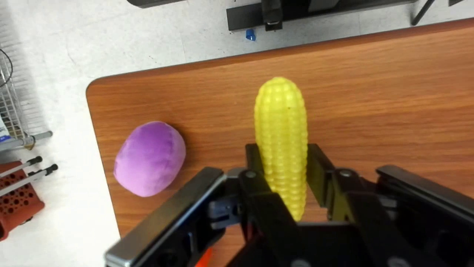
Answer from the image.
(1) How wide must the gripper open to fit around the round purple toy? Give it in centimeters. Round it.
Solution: 5cm
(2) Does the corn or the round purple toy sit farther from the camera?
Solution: the round purple toy
